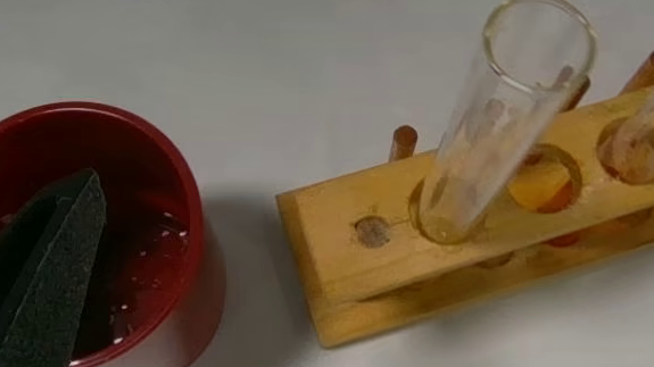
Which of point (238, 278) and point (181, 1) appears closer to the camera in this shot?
point (238, 278)

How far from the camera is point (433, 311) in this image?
274mm

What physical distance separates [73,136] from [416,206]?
0.109 m

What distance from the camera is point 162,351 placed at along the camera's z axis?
221 mm

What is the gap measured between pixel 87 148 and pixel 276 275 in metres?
0.093

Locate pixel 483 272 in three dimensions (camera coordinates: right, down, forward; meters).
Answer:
(0.060, 0.034, 0.279)

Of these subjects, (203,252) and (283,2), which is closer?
(203,252)

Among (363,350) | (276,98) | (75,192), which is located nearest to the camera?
(75,192)

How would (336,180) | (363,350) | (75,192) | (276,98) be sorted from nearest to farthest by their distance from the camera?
(75,192) < (336,180) < (363,350) < (276,98)

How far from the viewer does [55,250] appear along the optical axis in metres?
0.101

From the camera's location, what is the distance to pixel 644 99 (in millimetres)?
216

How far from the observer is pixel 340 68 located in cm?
32.6

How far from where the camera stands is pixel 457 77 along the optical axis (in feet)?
1.060

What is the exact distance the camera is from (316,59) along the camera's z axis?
0.328m

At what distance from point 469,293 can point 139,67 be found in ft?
0.568

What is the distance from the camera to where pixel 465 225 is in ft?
0.642

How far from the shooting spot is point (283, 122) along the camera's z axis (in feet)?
1.038

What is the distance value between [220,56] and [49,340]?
244 mm

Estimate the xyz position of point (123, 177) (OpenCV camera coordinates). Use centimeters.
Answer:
(-7.2, -0.2, 26.0)

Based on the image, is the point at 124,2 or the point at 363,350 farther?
the point at 124,2

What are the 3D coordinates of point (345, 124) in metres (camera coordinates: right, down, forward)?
(0.008, -0.025, 0.316)

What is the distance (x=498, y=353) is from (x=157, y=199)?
0.143 meters

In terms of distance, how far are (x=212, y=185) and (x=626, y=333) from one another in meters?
0.175
